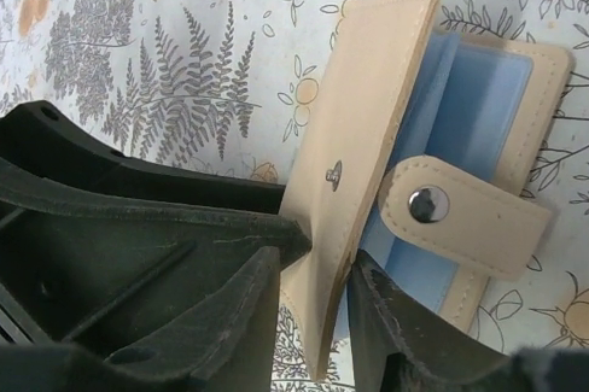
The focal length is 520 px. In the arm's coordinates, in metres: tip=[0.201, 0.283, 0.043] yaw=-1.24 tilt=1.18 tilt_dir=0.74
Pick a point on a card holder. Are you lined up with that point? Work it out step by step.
Card holder: pixel (436, 101)
Spot straight below the gripper: (323, 261)
Gap right in the picture ≈ 0.027 m
Gap up in the picture ≈ 0.047 m
Picture right, in the arm's axes = (cos(yaw), sin(yaw)) = (cos(-1.24), sin(-1.24)) = (0.325, -0.946)
Picture up, in the arm's axes = (-sin(yaw), cos(yaw)) = (0.946, 0.325)
Move = gap right * picture right + gap up * picture up = 0.027 * (0.325, -0.946) + 0.047 * (0.946, 0.325) = (0.053, -0.010) m
Target = tip + move = (0.201, 0.283) + (0.053, -0.010) = (0.254, 0.273) m
Length of the move = sqrt(0.053^2 + (-0.010)^2) = 0.054 m
Lined up (within 0.02 m)? 0.054 >= 0.02, so no
